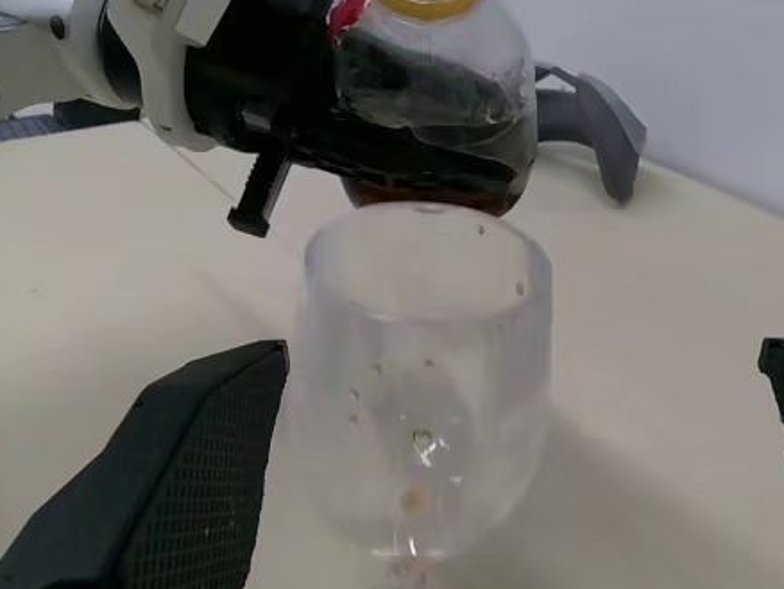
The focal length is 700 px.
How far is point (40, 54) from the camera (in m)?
0.23
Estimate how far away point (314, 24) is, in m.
0.21
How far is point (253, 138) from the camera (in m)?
0.23
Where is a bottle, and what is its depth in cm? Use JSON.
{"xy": [434, 58], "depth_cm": 19.0}
